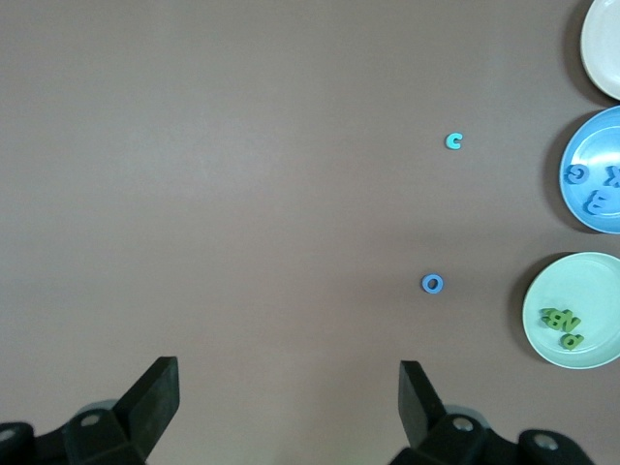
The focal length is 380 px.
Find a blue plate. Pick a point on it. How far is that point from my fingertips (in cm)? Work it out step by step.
Where the fingertips would meet: pixel (289, 378), depth ≈ 16.4 cm
Blue plate: pixel (590, 144), depth ≈ 58.9 cm
Ahead = object depth - fingertip depth = 58.9 - 16.4 = 42.5 cm
Right of the fingertips ≈ 45.0 cm
Down from the fingertips ≈ -20.8 cm
Straight-line distance = √(ahead² + right² + down²) = √(42.5² + 45.0² + (-20.8)²) = 65.3 cm
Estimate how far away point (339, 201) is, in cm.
61.9
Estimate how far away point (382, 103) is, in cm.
59.6
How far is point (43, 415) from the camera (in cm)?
68.3
